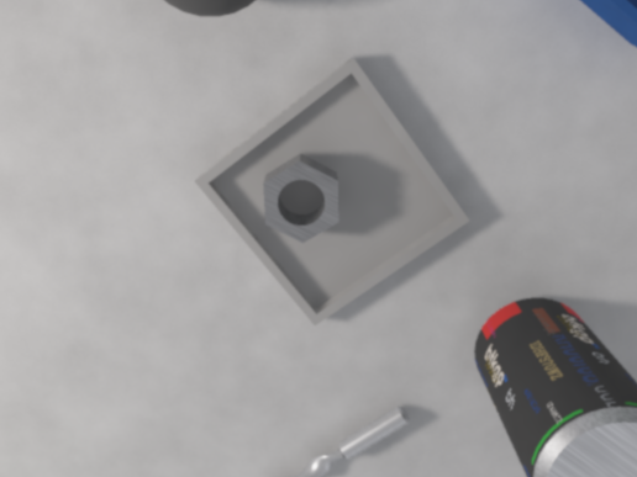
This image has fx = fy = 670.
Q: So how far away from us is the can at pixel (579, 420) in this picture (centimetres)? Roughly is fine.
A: 28 cm or so.
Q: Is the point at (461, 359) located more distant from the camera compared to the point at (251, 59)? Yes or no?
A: yes
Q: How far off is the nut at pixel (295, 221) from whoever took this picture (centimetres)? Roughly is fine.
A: About 36 cm.
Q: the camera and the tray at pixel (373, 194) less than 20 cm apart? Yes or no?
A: no
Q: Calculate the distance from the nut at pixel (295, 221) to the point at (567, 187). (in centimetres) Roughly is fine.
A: ~15 cm
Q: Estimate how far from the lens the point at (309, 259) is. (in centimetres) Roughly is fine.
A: 38 cm, roughly.
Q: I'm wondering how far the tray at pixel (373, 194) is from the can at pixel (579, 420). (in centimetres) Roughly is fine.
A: That's roughly 15 cm.
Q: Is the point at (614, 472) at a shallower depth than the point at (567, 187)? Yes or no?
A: yes
